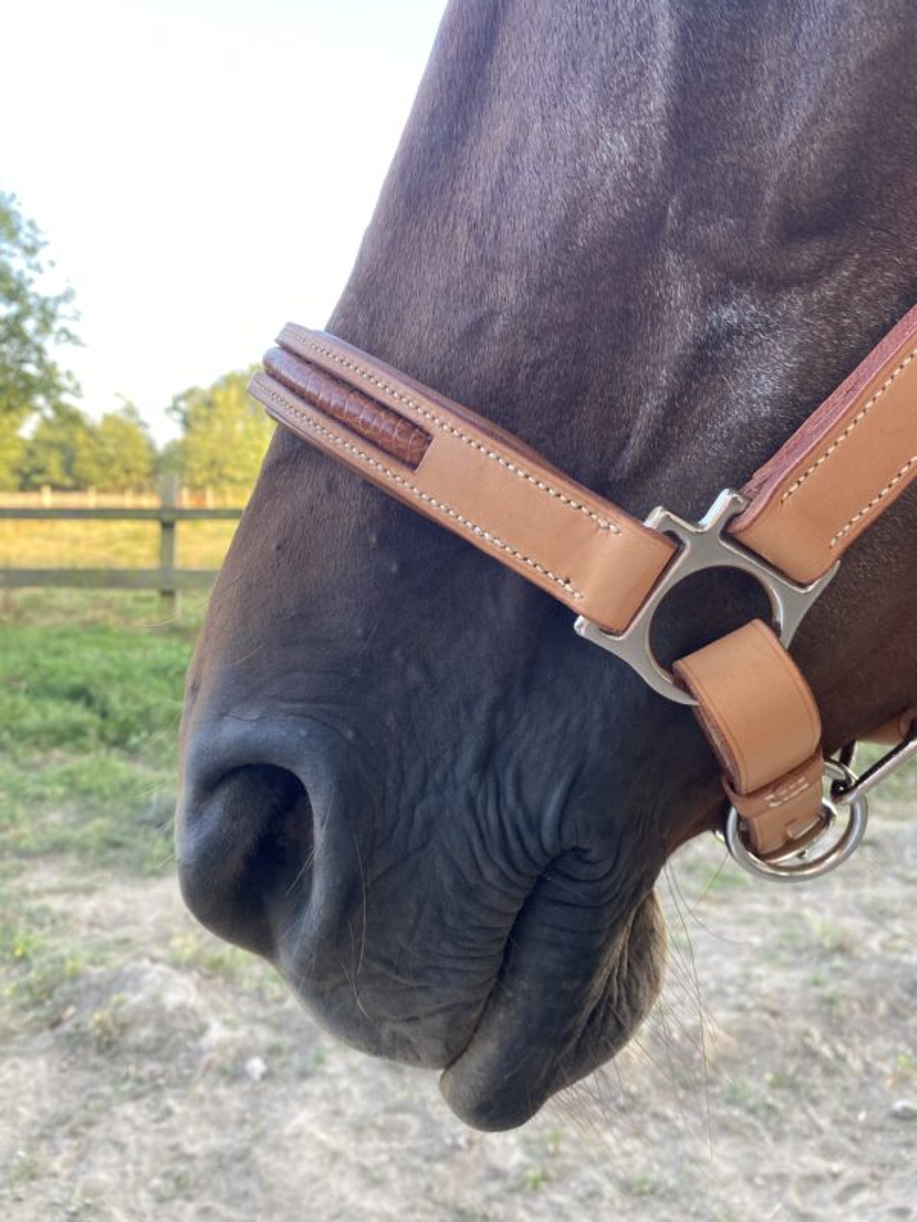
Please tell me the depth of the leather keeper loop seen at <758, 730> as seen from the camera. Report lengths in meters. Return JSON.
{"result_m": 0.392}

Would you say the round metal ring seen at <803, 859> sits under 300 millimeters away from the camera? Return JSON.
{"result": false}

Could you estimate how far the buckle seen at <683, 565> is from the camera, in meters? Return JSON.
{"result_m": 0.383}

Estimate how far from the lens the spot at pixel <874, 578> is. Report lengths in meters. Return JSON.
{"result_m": 0.401}

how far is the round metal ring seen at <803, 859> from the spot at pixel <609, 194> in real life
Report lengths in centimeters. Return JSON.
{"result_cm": 22.6}

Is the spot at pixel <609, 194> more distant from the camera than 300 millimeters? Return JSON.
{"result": true}

